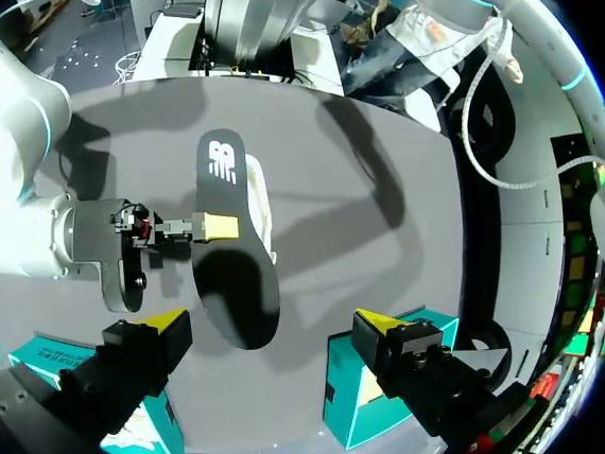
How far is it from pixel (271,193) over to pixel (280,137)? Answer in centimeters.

Approximately 13.0 centimeters.

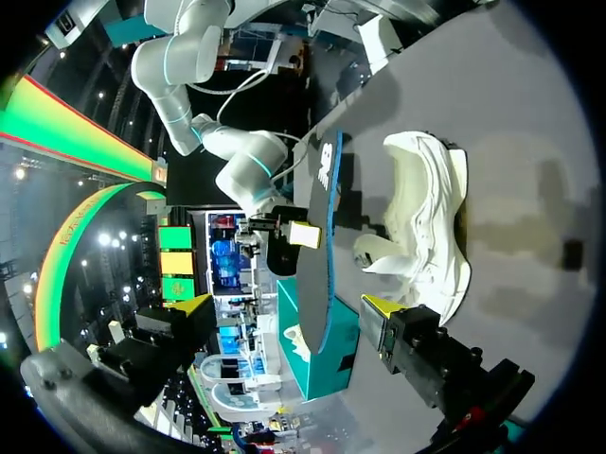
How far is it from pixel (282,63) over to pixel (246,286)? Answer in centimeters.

Approximately 658.7 centimeters.

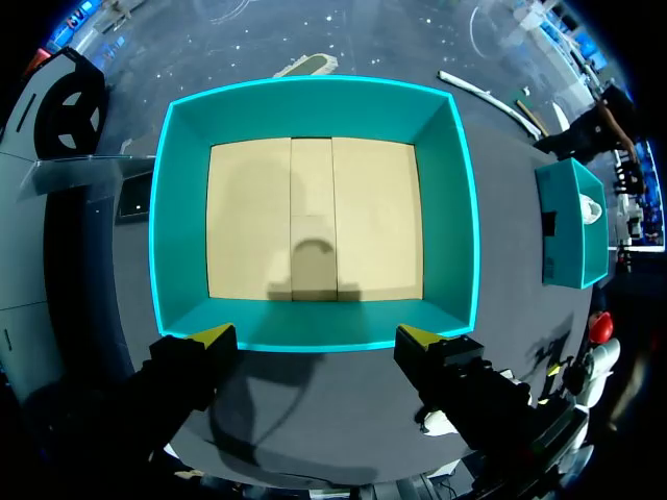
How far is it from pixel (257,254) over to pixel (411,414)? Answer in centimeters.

Approximately 45.1 centimeters.

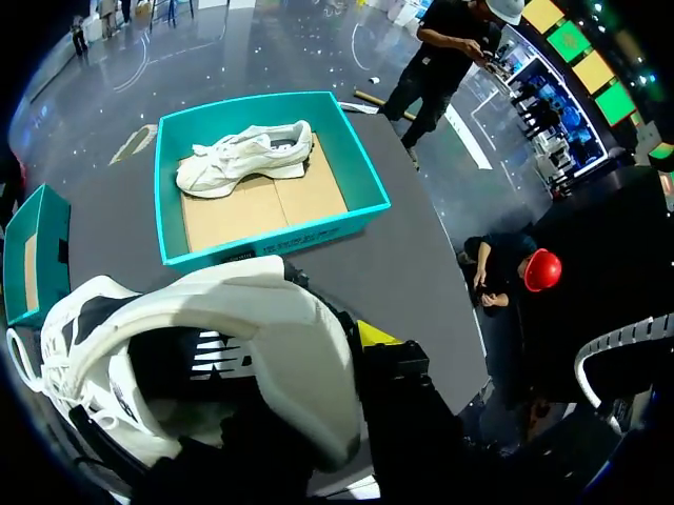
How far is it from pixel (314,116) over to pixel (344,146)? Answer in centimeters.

Approximately 13.4 centimeters.

